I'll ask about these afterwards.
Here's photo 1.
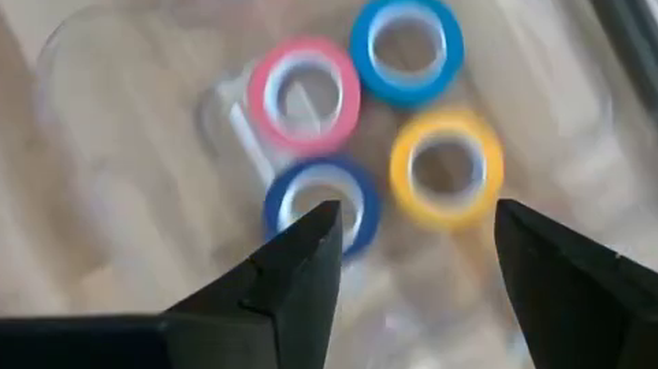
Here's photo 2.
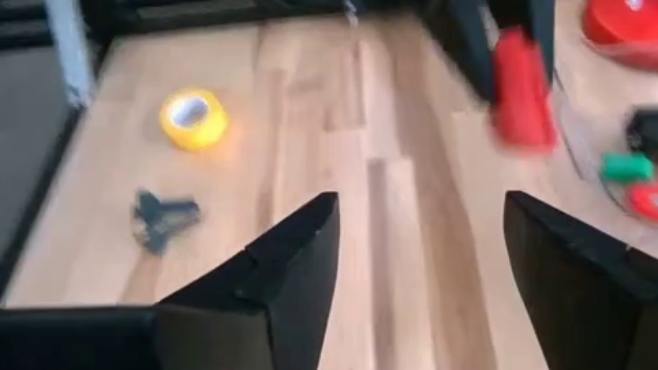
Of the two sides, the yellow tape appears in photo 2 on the left.
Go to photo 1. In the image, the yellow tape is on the right.
